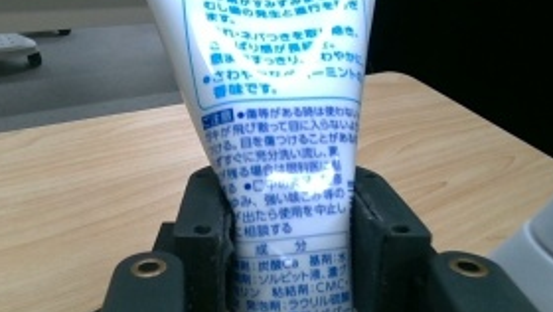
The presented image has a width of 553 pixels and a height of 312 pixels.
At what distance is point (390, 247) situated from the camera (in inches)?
3.05

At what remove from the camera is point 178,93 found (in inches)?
60.96

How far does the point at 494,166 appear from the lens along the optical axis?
1.286 feet

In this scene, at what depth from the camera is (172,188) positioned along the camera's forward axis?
0.967ft

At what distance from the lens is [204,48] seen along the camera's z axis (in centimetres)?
8.8

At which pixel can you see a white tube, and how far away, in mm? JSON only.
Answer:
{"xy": [279, 125], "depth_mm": 87}

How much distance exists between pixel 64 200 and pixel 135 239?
0.195ft

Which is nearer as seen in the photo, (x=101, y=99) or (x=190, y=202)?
(x=190, y=202)

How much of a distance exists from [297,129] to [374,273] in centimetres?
3.1

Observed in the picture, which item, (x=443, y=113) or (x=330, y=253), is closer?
(x=330, y=253)

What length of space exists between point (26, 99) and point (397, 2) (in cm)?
118.1

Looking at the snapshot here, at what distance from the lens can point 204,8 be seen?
89 millimetres

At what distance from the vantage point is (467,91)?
3.639 ft

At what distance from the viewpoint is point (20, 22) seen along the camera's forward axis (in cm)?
109.0

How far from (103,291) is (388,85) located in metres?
0.386

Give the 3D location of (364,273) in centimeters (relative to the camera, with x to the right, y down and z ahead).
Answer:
(1.7, 2.3, 8.5)

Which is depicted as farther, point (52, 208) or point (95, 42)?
point (95, 42)

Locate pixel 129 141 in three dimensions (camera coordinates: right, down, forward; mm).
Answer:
(-117, -12, 333)
